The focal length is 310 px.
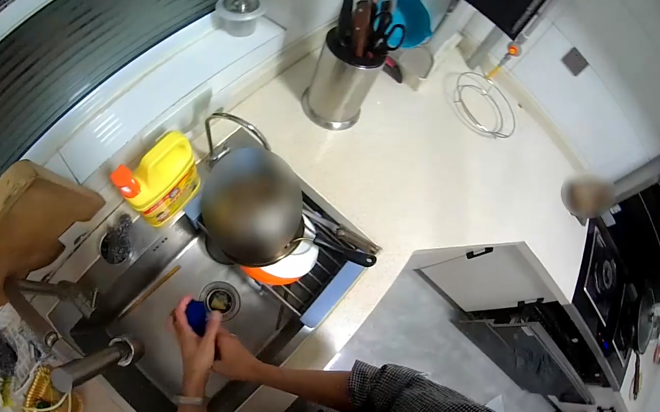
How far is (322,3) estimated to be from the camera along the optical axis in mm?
745

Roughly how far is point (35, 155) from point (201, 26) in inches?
18.50

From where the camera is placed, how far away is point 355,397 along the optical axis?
1.188ft

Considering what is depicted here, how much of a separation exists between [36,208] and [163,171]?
0.804ft

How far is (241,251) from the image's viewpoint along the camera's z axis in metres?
0.61

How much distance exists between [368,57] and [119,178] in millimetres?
521

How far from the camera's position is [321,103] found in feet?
2.51

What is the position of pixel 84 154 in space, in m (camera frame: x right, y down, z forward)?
(-1.713, -0.360, 1.683)

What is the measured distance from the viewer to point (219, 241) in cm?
63.4

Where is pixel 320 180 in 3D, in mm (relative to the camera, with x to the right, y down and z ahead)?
(-23, -64, 768)

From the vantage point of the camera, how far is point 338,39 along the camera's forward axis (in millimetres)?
574

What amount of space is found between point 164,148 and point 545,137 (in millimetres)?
1254

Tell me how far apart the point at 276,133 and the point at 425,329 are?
130.1 centimetres

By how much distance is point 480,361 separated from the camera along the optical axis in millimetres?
1570

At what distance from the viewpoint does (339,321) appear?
0.64m

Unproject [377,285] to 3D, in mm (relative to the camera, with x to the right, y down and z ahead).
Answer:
(109, 177, 686)

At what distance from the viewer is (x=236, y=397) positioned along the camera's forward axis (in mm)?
542

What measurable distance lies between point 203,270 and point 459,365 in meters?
1.53
